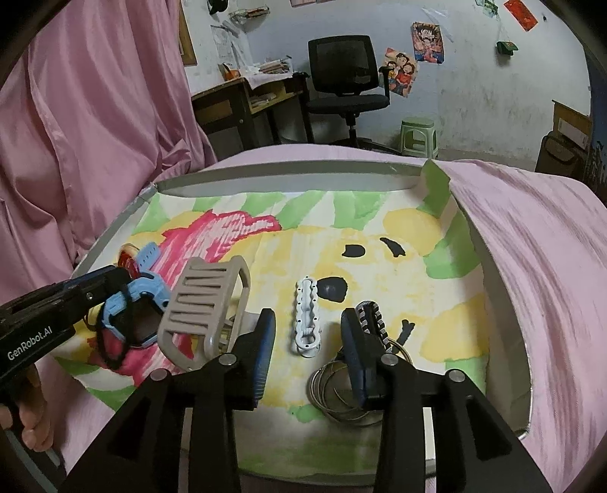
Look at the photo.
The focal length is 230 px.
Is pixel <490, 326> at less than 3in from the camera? No.
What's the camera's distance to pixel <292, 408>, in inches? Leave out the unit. 3.7
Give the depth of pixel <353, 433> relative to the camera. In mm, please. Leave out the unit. 80
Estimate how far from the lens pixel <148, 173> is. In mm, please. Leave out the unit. 576
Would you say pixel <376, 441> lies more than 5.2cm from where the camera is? Yes.
